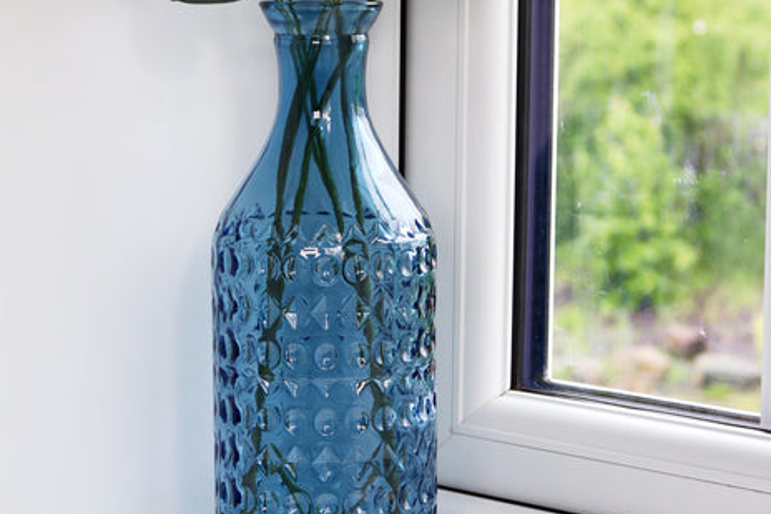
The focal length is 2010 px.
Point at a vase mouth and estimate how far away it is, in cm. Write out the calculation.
Pixel: (321, 17)
Opposite edges: (265, 15), (378, 15)
Apparent span = 378 - 265 = 113 px
True span ≈ 5.0 cm
Distance = focal length * true span / apparent span = 2010 * 5.0 / 113 = 88.9 cm
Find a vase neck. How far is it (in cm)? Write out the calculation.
Pixel: (321, 62)
Opposite edges: (321, 2), (326, 138)
Apparent span = sqrt((326 - 321)^2 + (138 - 2)^2) = 136 px
True span ≈ 6.1 cm
Distance = focal length * true span / apparent span = 2010 * 6.1 / 136 = 90.2 cm
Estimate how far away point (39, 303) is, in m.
0.902
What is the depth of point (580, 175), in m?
0.992
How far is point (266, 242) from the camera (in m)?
0.890
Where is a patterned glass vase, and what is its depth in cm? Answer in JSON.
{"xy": [323, 391], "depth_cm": 89.4}
